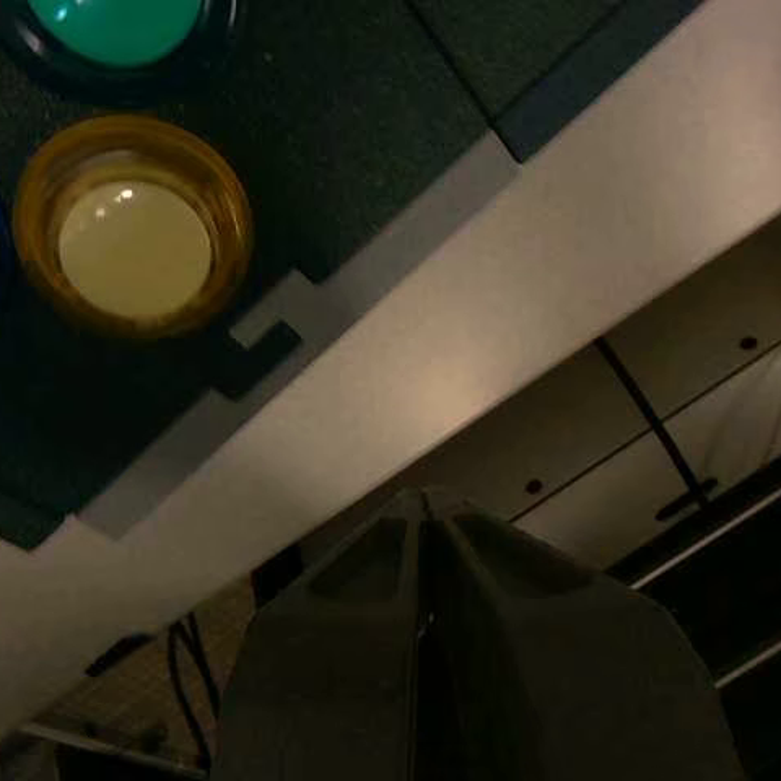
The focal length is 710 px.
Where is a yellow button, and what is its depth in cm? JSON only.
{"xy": [132, 236], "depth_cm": 9.2}
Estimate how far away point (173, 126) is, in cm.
9.5
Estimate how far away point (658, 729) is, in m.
0.069
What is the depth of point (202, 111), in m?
0.095
